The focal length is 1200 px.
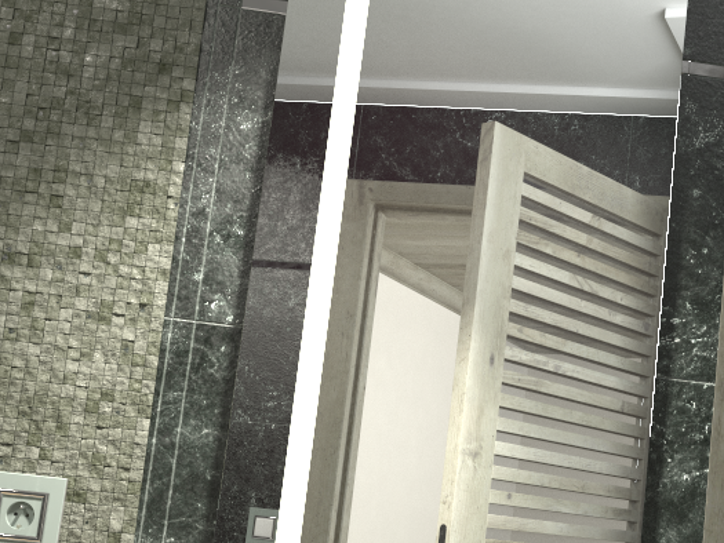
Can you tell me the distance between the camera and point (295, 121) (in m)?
2.03

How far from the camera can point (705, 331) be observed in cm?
201

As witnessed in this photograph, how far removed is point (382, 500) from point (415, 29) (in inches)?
31.1

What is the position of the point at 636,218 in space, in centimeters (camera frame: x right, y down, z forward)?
(46, -9, 200)

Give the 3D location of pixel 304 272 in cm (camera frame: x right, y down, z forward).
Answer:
(-9, 0, 198)

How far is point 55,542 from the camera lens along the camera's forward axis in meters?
1.93

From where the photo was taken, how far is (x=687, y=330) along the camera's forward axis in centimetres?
201

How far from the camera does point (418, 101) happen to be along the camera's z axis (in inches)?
80.3

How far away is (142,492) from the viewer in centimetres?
196

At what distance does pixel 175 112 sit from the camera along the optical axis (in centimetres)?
208

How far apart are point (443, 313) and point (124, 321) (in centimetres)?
51

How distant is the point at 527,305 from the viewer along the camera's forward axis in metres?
1.97

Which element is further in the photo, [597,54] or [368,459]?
[597,54]

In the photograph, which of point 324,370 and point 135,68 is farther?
point 135,68

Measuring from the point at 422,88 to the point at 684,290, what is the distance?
0.56 meters

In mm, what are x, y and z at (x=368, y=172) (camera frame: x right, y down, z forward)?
(14, -162, 2014)

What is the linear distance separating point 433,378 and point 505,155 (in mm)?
396

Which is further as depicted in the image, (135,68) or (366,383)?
(135,68)

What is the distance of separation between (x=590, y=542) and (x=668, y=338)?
38 centimetres

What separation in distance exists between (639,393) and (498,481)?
0.28 metres

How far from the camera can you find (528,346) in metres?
1.96
